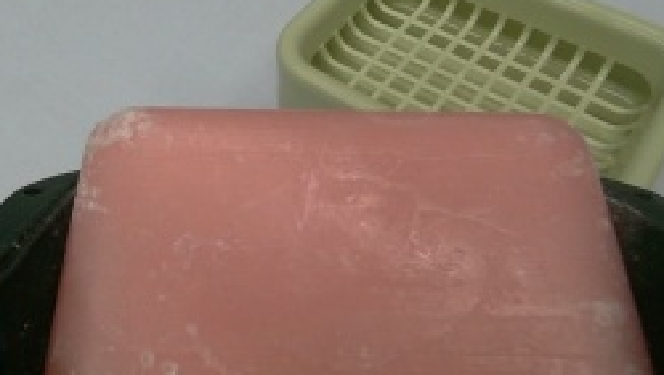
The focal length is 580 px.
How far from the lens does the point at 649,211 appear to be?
3.26 inches

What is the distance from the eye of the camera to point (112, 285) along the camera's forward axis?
0.231ft

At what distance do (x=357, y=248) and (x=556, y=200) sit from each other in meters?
0.028

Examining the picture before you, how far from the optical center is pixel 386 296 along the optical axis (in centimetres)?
7.2

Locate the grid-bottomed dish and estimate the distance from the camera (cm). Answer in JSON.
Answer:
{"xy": [495, 51], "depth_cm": 22.3}

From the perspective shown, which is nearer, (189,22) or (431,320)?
(431,320)

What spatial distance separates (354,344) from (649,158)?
13.2 cm

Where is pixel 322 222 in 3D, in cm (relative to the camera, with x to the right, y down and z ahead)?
(-0.1, 0.5, 7.6)

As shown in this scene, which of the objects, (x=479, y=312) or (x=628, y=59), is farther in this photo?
(x=628, y=59)

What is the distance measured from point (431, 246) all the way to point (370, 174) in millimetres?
13

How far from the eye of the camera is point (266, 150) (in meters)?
0.080

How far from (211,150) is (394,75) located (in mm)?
142

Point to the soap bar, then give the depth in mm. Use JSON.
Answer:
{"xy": [351, 296], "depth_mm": 72}

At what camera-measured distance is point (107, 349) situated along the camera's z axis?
0.220 feet

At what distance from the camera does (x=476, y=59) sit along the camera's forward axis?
21.7cm

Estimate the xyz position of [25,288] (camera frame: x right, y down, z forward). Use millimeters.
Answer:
(-38, 13, 68)

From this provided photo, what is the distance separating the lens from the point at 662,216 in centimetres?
8.2

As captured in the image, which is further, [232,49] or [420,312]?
[232,49]

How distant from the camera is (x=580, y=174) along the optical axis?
0.082m
